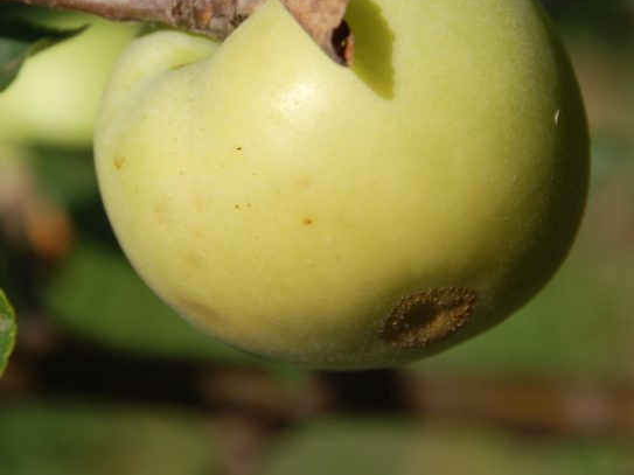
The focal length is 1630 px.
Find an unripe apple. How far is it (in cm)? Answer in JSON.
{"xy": [354, 158], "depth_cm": 19.6}
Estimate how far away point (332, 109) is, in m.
0.197
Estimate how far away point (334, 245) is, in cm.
20.0
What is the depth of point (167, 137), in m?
0.209
